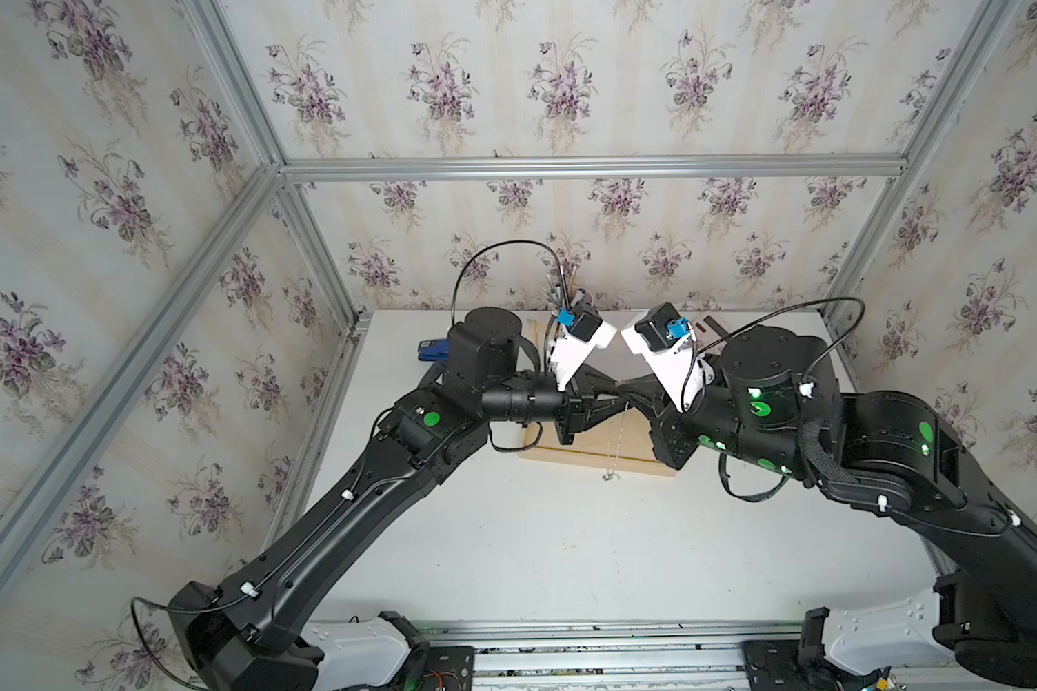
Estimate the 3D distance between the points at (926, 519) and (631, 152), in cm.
81.9
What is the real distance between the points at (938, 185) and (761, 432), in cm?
85.1
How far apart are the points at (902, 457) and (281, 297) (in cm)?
105.9
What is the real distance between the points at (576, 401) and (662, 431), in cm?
11.5
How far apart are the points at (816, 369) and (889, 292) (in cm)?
91.9
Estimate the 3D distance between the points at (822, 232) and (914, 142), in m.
0.23
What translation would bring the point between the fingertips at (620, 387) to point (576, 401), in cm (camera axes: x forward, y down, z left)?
-1.7, 1.3, 4.7
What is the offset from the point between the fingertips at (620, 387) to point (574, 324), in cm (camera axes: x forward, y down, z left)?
-2.0, -6.6, 4.9
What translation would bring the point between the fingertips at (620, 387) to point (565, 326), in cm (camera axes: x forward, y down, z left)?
-0.6, -6.5, 5.8
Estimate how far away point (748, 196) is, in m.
1.05
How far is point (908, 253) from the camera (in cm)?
100.8
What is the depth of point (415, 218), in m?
1.07
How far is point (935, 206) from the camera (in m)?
0.94
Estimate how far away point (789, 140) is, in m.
0.96
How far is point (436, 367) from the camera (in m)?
0.52
